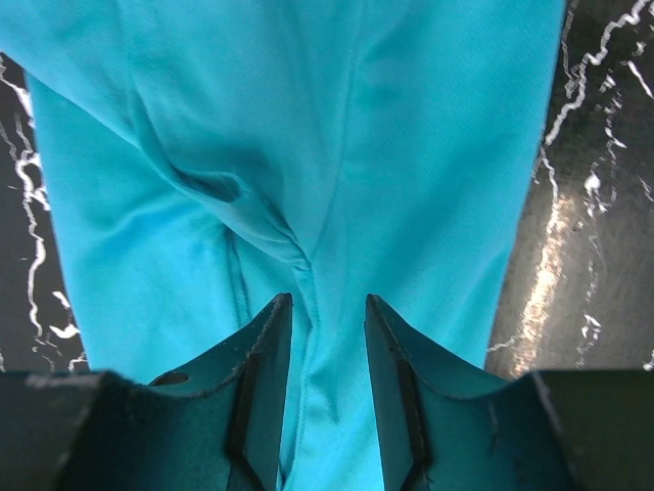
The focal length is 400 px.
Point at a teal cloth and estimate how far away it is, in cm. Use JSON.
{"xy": [332, 152], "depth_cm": 17.2}
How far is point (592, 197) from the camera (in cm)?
18.0
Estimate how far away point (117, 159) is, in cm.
18.3
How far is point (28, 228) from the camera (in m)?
0.21
